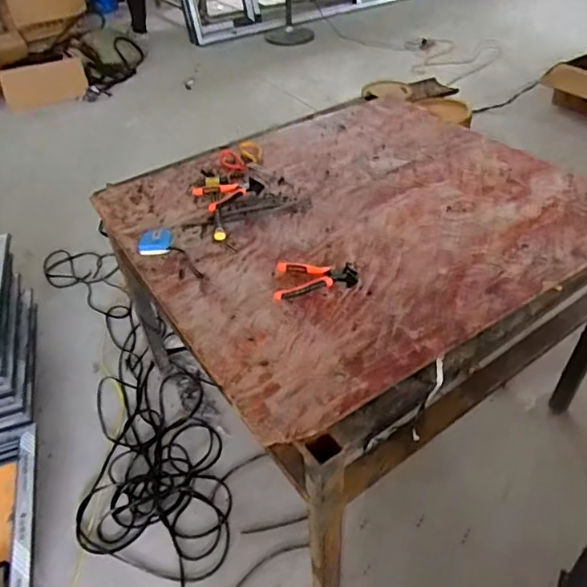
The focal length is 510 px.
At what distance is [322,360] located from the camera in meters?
0.898

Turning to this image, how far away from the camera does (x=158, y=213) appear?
4.178 ft

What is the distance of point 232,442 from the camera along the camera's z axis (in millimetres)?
1630

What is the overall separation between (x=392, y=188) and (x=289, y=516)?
3.060 ft

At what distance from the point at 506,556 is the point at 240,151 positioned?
1318mm

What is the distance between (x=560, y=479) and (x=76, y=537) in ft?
4.404

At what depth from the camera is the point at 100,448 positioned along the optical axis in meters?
1.648

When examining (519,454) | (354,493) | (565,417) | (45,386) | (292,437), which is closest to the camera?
(292,437)

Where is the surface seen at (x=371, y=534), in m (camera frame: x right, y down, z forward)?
(0.213, 0.657, 1.401)

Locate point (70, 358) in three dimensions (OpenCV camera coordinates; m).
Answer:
(-0.834, 0.245, 1.927)

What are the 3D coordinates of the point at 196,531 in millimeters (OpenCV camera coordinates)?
(-268, 660, 1429)

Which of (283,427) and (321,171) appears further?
(321,171)

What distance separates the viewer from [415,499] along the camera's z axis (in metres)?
1.451

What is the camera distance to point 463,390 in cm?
106.3

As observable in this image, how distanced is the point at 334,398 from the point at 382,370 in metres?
0.103

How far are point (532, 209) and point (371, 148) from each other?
459mm

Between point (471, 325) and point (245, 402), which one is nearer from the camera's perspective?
point (245, 402)

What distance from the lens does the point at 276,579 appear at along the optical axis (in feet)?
4.385

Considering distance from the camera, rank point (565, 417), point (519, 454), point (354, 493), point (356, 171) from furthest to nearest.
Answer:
point (565, 417), point (519, 454), point (356, 171), point (354, 493)

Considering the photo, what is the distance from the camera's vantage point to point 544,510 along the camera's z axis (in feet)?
4.611

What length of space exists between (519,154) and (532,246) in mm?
390

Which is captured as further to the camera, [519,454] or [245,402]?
[519,454]

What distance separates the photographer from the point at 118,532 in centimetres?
142.9
